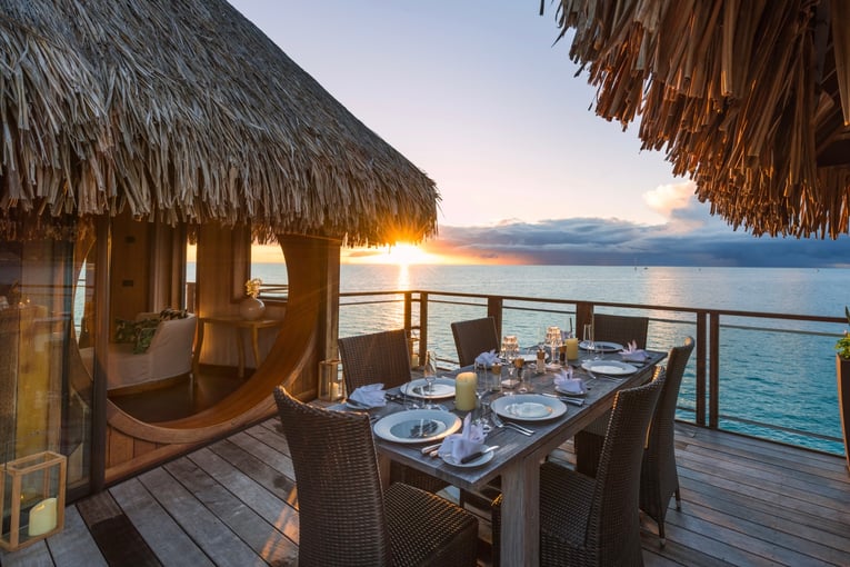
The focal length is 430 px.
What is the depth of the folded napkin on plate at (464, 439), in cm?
143.8
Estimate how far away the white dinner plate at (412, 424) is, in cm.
170.1
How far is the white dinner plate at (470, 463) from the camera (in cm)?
140.5
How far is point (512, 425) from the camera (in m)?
1.71
